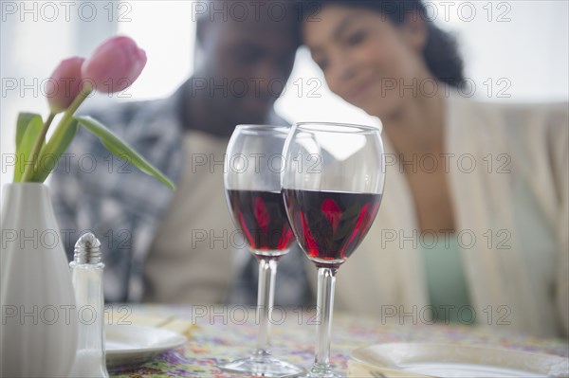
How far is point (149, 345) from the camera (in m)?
0.772
